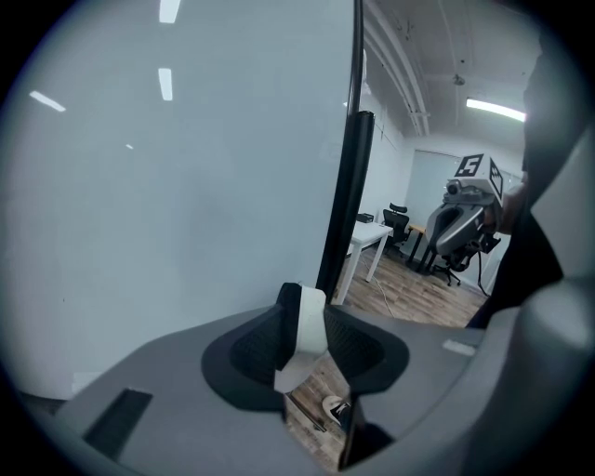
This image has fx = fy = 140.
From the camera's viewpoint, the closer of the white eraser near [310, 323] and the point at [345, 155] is the white eraser near [310, 323].
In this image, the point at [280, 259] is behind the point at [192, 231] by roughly 55 mm.
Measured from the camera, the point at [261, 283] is 121 mm away.
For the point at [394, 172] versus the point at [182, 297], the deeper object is the point at [394, 172].
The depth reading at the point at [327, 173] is 125 mm.
